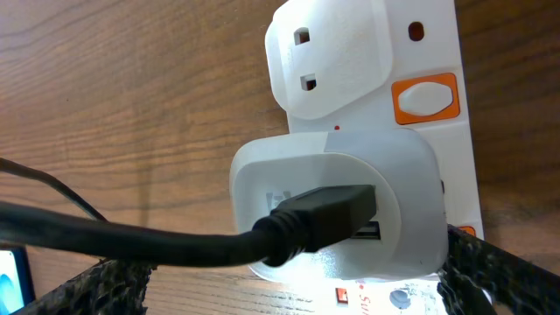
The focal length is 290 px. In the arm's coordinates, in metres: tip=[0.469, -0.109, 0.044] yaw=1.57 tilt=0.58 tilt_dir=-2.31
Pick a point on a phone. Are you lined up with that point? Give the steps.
Phone: at (16, 285)
Spot straight below the gripper: (276, 260)
Error right in the picture ≈ -0.331 m
Error up in the picture ≈ -0.112 m
Picture right, in the arm's axes = (cos(yaw), sin(yaw)) = (cos(1.57), sin(1.57)) = (0.001, 1.000)
Picture up, in the arm's axes = (-sin(yaw), cos(yaw)) = (-1.000, 0.001)
Move = error right × picture right + error up × picture up = -0.331 × (0.001, 1.000) + (-0.112) × (-1.000, 0.001) = (0.112, -0.331) m
Target = tip + move = (0.469, -0.109) + (0.112, -0.331) = (0.581, -0.440) m
Length of the move = √(0.112² + (-0.331)²) = 0.349 m
Lined up (within 0.02 m)? 0.349 ≥ 0.02, so no
